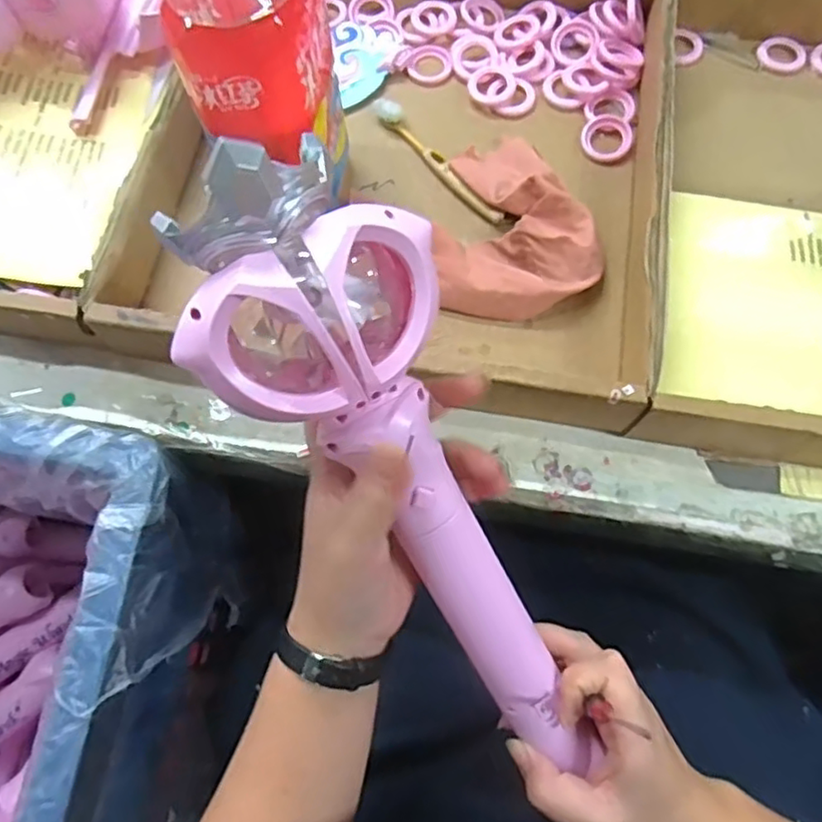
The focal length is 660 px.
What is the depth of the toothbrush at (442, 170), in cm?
49.2
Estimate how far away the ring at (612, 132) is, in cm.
49.8
